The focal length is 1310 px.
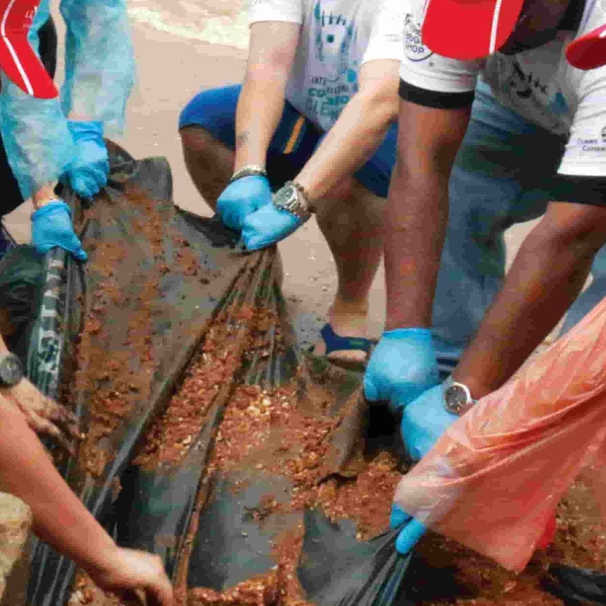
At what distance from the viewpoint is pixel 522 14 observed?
89.3 inches

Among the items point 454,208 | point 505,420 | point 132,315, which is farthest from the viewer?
point 454,208

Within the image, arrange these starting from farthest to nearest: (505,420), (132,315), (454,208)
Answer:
1. (454,208)
2. (132,315)
3. (505,420)

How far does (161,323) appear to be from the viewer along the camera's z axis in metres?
2.63

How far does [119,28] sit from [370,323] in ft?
3.51

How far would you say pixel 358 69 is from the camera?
3095 millimetres

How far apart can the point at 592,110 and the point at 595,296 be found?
72cm

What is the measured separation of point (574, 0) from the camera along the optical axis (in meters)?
2.32

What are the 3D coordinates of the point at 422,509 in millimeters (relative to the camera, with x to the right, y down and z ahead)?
(204, 350, 2247)

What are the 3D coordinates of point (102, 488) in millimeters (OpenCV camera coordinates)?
(-342, 317, 2304)

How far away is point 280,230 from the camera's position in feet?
9.17

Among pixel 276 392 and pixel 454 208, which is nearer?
pixel 276 392

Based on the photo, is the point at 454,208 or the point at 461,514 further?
the point at 454,208

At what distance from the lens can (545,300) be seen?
2.43 metres

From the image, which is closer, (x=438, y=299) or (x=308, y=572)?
(x=308, y=572)

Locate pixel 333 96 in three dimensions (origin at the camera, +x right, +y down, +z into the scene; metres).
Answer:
(0.08, -0.51, 3.23)

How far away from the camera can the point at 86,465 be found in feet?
7.68

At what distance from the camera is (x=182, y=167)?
4076 mm

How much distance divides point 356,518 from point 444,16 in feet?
2.96

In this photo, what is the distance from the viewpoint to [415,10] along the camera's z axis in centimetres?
267

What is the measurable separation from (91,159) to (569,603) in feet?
4.45

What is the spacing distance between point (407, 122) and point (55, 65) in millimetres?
1240

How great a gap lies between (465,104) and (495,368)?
54 cm
